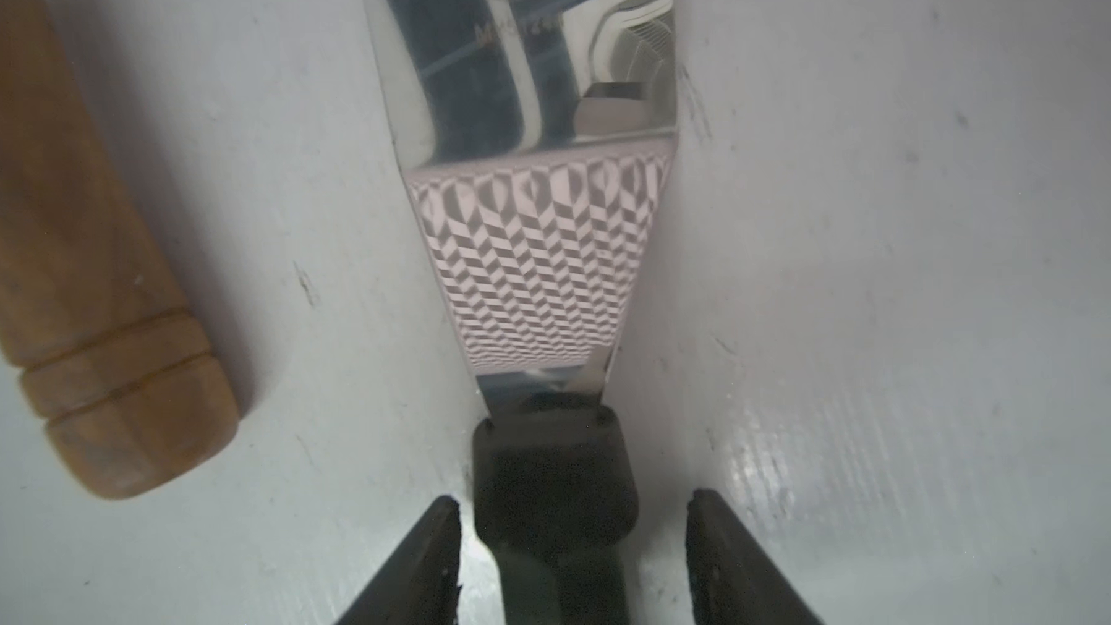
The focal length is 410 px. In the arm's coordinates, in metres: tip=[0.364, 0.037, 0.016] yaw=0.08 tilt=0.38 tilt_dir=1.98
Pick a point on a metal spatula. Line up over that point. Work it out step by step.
Metal spatula: pixel (541, 205)
Where the gripper would land: (555, 506)
Gap right in the picture ~ -0.003 m
Gap up in the picture ~ 0.062 m
Picture right, in the arm's axes = (cos(yaw), sin(yaw)) = (cos(0.08), sin(0.08)) = (0.997, 0.080)
Picture up, in the arm's axes = (-sin(yaw), cos(yaw)) = (-0.080, 0.997)
Move = gap right * picture right + gap up * picture up = -0.003 * (0.997, 0.080) + 0.062 * (-0.080, 0.997) = (-0.008, 0.062) m
Target = tip + move = (0.364, 0.037) + (-0.008, 0.062) = (0.356, 0.099) m
Length of the move = sqrt((-0.008)**2 + 0.062**2) = 0.063 m
Lined up before the move (within 0.02 m)? 0.063 >= 0.02, so no
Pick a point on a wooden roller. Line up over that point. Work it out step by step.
Wooden roller: pixel (52, 242)
Where the gripper would land: (555, 506)
Gap right in the picture ~ -0.097 m
Gap up in the picture ~ 0.055 m
Picture right, in the arm's axes = (cos(yaw), sin(yaw)) = (cos(0.08), sin(0.08)) = (0.997, 0.080)
Picture up, in the arm's axes = (-sin(yaw), cos(yaw)) = (-0.080, 0.997)
Move = gap right * picture right + gap up * picture up = -0.097 * (0.997, 0.080) + 0.055 * (-0.080, 0.997) = (-0.101, 0.047) m
Target = tip + move = (0.364, 0.037) + (-0.101, 0.047) = (0.263, 0.084) m
Length of the move = sqrt((-0.101)**2 + 0.047**2) = 0.111 m
Lined up before the move (within 0.02 m)? 0.111 >= 0.02, so no
